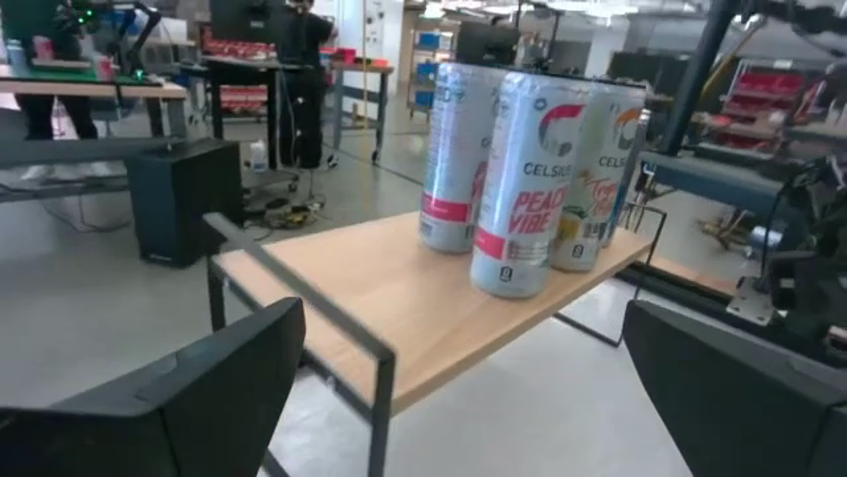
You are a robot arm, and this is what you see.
Query: If a line-scan sensor read this frame column by column starting from the left edge, which would it capture first, the tall silver can at (466, 84) or the near-edge can at (616, 105)?
[A] the tall silver can
[B] the near-edge can
Result: A
Query: Would 'it's to the left of the tall silver can at (466, 84)' be a correct hint for locating the near-edge can at (616, 105) in this photo?
[A] no
[B] yes
Result: A
